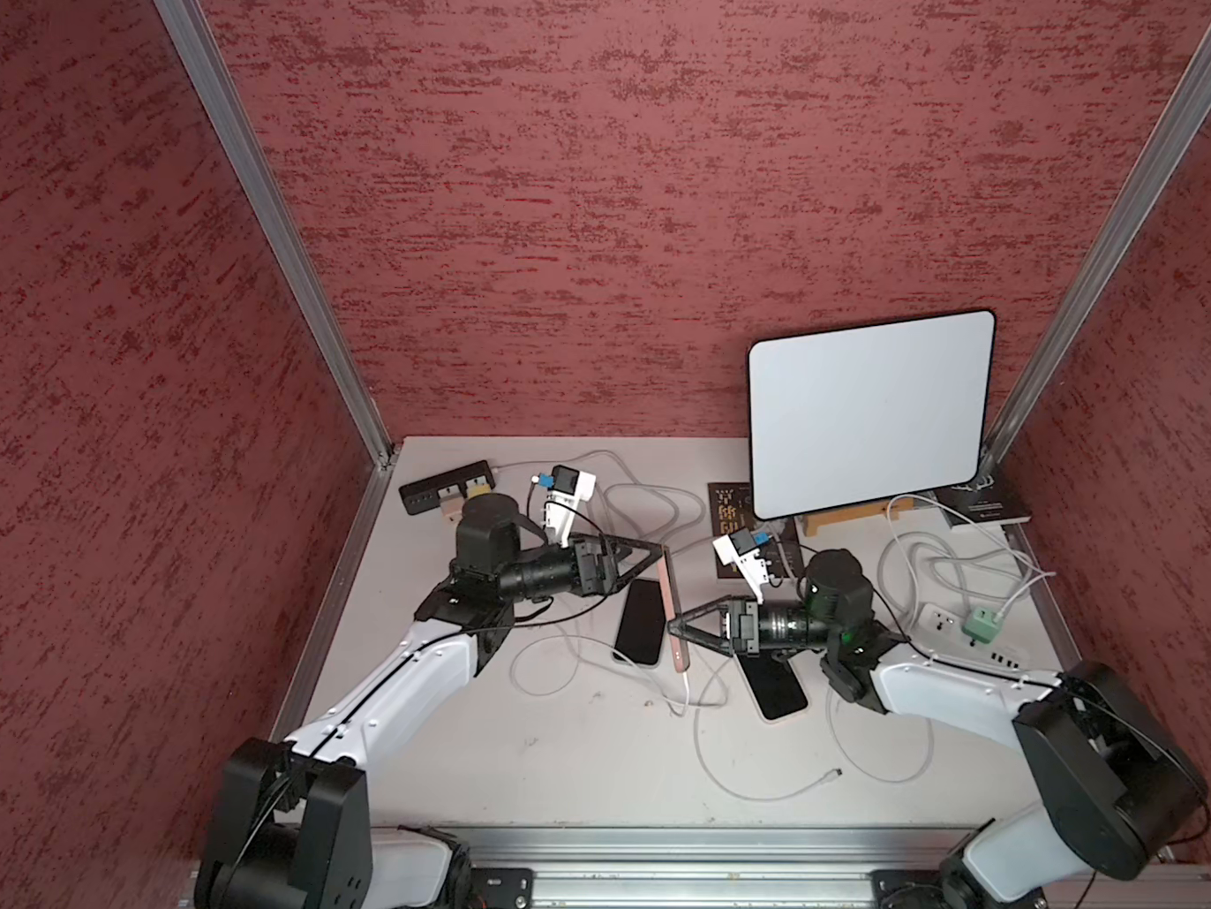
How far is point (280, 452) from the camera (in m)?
0.944
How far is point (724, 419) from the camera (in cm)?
122.2
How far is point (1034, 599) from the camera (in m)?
1.045
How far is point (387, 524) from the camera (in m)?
1.126
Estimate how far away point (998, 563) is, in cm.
107.9
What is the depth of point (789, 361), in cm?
94.5
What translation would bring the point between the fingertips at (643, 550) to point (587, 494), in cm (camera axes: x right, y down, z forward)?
-6.4, -6.8, -4.4
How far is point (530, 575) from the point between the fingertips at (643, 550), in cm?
14.8
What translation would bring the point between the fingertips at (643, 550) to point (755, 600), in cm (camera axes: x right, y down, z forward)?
12.5, 5.0, -6.8
